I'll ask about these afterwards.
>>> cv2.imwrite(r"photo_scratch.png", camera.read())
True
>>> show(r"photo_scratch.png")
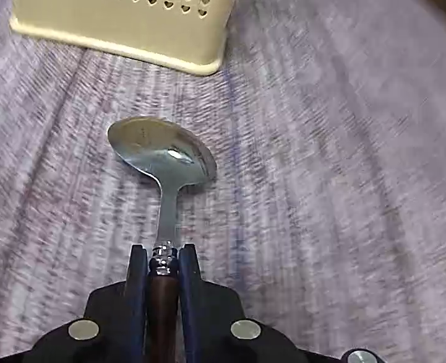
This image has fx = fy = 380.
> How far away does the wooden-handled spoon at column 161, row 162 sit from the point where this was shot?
Roughly 16.1 cm from the viewpoint.
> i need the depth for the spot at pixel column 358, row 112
Maybe 23.7 cm.
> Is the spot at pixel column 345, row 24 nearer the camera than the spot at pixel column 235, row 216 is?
no
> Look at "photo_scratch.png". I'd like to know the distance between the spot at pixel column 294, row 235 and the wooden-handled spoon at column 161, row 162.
Just about 6.6 cm.
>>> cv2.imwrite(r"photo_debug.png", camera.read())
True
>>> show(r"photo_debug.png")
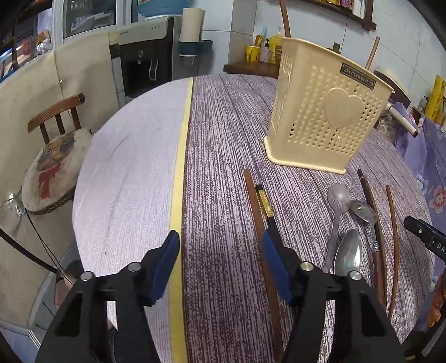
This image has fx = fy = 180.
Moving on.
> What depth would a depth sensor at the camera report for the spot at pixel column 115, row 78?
I'd estimate 67.5 cm.
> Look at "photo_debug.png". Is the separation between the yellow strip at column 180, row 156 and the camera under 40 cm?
yes
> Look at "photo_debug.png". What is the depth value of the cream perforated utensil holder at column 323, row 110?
Looks like 15.6 cm.
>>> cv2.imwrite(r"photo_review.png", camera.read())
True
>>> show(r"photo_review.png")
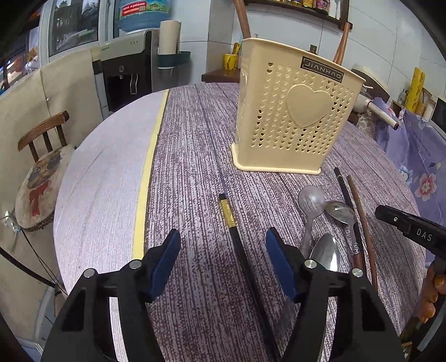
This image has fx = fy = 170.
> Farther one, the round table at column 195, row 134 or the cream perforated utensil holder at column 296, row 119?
The farther one is the round table.
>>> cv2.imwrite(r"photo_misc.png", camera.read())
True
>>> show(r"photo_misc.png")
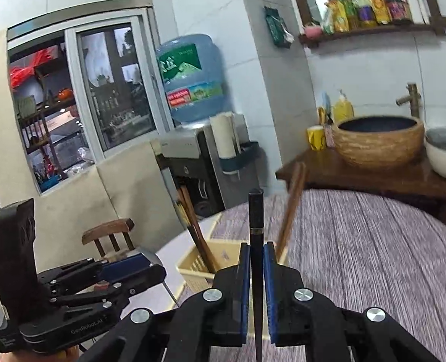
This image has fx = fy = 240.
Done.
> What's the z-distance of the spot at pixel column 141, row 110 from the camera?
I'd estimate 113.7 cm.
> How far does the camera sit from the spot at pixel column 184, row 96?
The spot at pixel column 184, row 96 sits about 92.4 cm away.
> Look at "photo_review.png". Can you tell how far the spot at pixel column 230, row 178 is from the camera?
Depth: 20.2 cm.
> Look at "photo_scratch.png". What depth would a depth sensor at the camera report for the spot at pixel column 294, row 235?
It's 16.5 cm away.
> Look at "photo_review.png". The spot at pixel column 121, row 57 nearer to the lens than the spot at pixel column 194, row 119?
no
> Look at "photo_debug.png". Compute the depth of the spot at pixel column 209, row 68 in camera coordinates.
79.7 cm.
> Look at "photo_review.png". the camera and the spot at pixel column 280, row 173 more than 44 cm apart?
no
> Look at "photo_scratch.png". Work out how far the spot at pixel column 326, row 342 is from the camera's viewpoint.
About 13.8 cm from the camera.
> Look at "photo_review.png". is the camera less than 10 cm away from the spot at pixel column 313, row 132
no
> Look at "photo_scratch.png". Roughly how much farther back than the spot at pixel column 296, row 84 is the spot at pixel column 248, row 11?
It's 4.8 cm farther away.
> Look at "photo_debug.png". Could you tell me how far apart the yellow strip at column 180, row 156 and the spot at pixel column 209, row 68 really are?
I get 81.8 cm.
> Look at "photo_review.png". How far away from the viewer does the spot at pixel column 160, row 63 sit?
About 54.9 cm.
